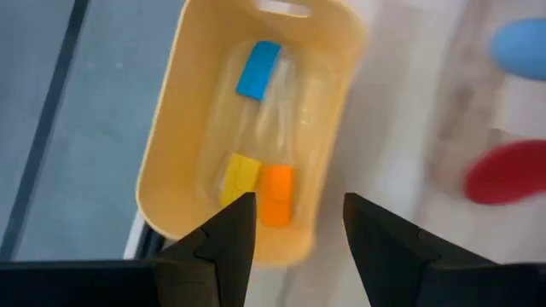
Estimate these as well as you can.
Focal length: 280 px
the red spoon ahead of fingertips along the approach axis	4.3 inches
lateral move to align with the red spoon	Right: 7.0 inches
